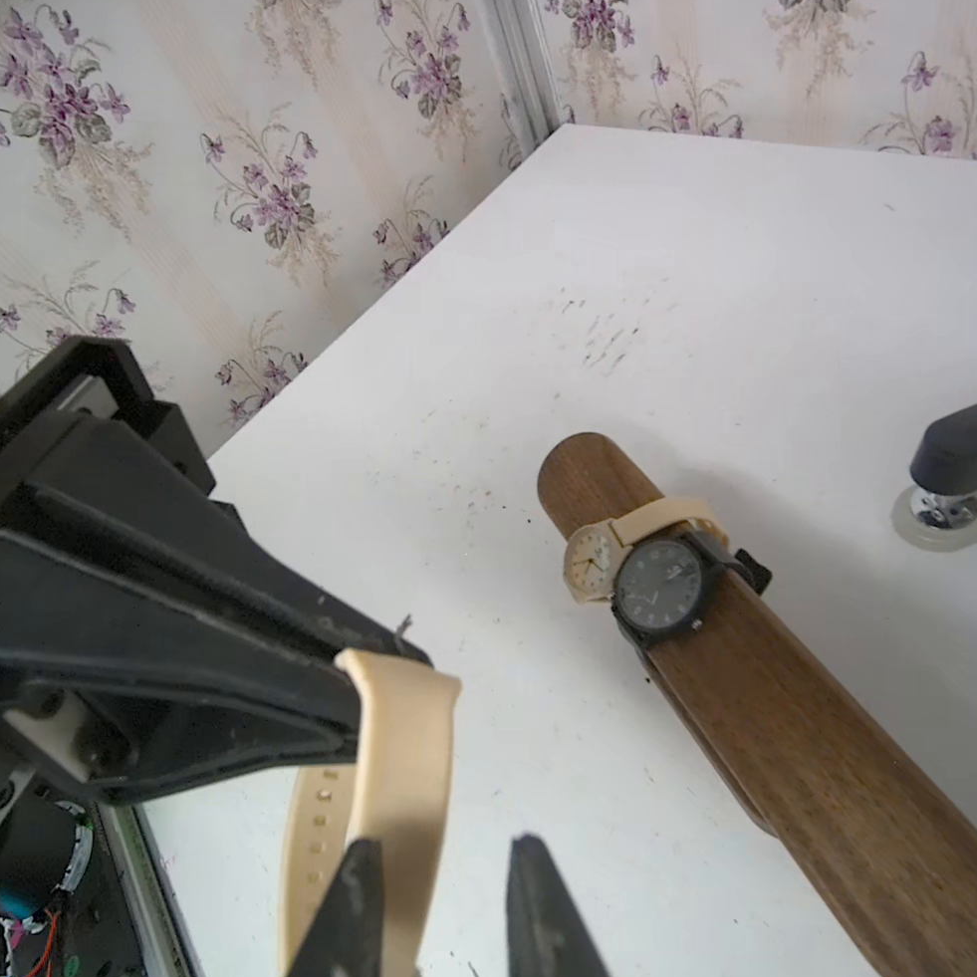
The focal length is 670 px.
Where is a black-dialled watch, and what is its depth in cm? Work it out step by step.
Pixel: (676, 565)
Endpoints: (614, 616), (726, 553)
Apparent size = sqrt((726 - 614)^2 + (616 - 553)^2) = 129 px
Actual size ≈ 5.2 cm
Depth = focal length * actual size / apparent size = 670 * 5.2 / 129 = 27.0 cm
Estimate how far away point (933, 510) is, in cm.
33.9
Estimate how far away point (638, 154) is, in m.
0.661
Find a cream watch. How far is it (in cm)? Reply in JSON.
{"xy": [383, 798], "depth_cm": 9.9}
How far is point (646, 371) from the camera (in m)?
0.489
